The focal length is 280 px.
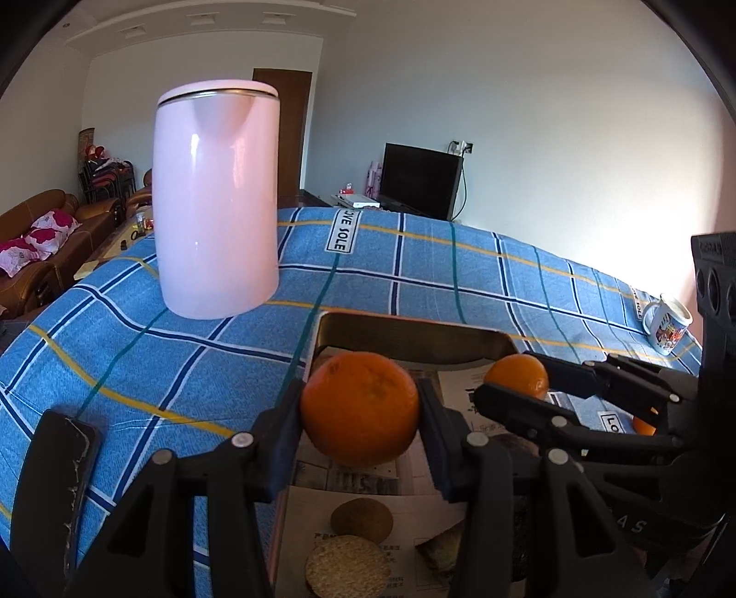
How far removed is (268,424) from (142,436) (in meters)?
0.124

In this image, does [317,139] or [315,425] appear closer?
[315,425]

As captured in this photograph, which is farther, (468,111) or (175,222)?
(468,111)

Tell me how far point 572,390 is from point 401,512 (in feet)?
0.385

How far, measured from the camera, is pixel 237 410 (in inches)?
6.45

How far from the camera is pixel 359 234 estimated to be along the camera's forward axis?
0.370m

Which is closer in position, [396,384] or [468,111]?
[396,384]

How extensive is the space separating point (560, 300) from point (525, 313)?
99 millimetres

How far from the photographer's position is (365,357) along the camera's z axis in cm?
10.6

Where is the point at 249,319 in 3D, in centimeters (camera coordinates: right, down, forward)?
(-10.4, 0.4, 25.0)

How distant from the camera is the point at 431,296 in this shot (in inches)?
12.76

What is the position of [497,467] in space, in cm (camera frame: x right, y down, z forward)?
(3.7, 4.2, 6.2)

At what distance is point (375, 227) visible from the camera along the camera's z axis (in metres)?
0.376

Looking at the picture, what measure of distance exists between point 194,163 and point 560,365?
28.5cm

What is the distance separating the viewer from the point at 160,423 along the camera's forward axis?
0.455 ft

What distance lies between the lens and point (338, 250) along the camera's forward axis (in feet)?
1.176

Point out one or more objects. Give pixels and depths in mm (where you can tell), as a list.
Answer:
- printed mug (667,328)
- metal tray (405,333): 209 mm
- tall pink kettle (216,202): 195 mm
- blue checked tablecloth (138,359): 179 mm

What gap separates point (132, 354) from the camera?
0.594 feet
